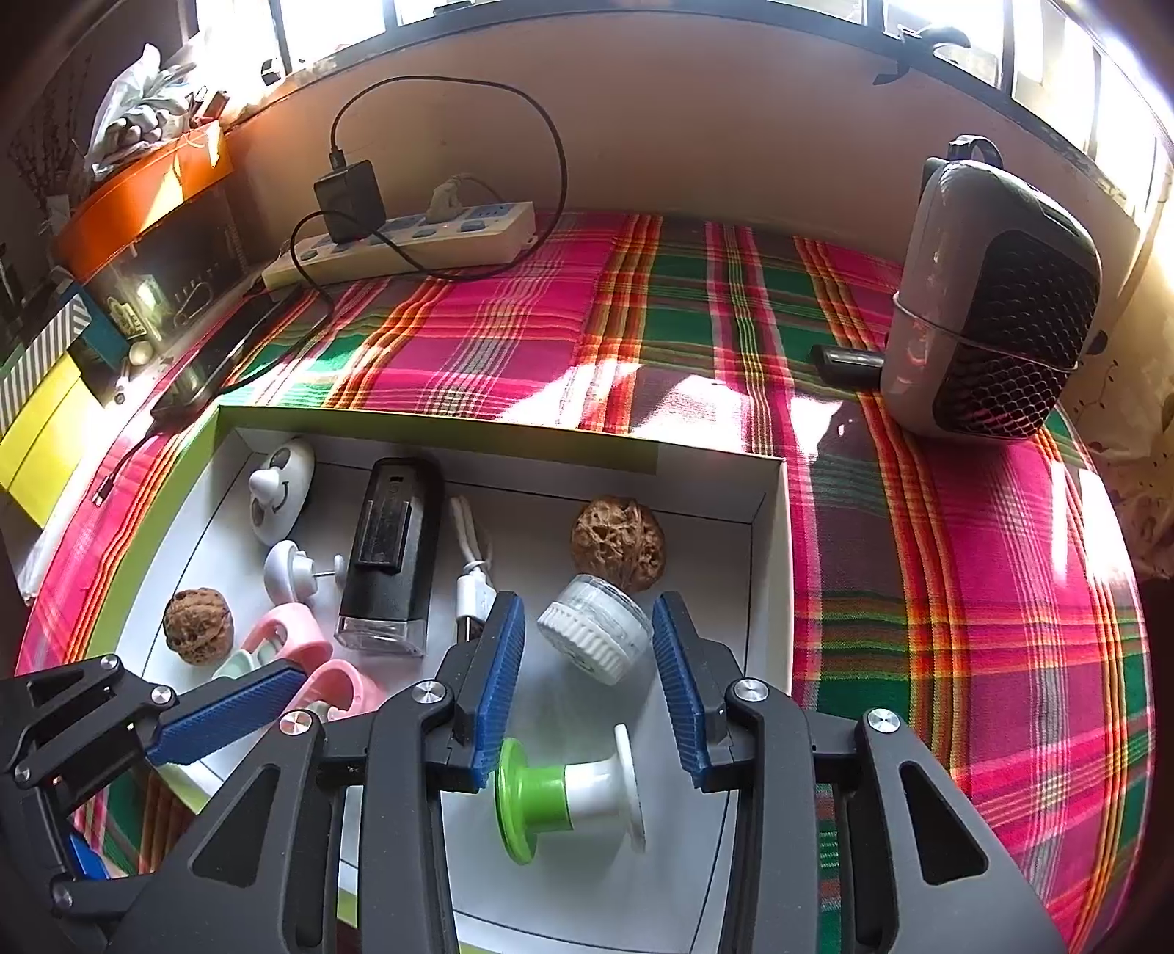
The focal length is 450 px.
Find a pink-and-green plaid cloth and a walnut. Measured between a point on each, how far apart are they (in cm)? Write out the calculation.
Pink-and-green plaid cloth: at (963, 584), depth: about 12.8 cm
Walnut: at (617, 538), depth: about 12.3 cm
Difference in the image plane: about 14.2 cm
Depth difference = 12.8 - 12.3 = 0.5 cm
Straight-line distance = sqrt(difference in the image plane^2 + depth difference^2) = sqrt(14.2^2 + 0.5^2) = 14.2 cm
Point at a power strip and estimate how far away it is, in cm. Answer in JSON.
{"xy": [486, 233], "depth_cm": 26.8}
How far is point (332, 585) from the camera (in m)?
0.144
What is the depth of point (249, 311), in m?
0.286
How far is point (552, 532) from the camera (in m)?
0.151
